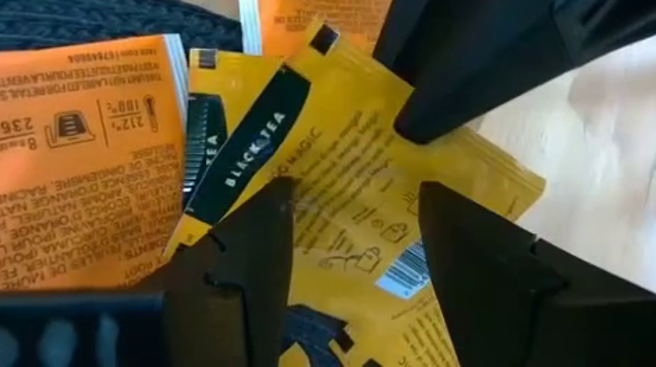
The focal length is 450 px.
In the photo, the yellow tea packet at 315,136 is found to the left of the gripper.
